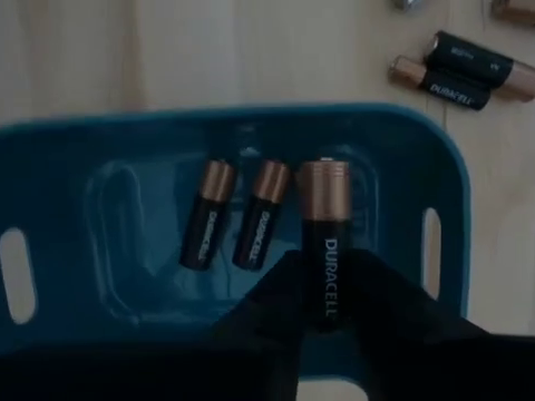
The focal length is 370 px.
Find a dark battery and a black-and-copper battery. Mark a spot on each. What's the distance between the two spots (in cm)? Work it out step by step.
Dark battery: at (323, 174), depth ≈ 9.4 cm
Black-and-copper battery: at (207, 217), depth ≈ 15.1 cm
Gap across the image ≈ 4.4 cm
Depth gap = 15.1 − 9.4 = 5.7 cm
Total distance = √(gap across the image² + depth gap²) = √(4.4² + 5.7²) = 7.2 cm
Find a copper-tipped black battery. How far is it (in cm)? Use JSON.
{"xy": [457, 56], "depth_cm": 14.8}
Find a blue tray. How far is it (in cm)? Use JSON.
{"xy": [86, 182], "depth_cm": 15.7}
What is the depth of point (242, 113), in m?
0.10
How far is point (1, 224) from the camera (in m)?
0.12
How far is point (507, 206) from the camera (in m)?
0.17
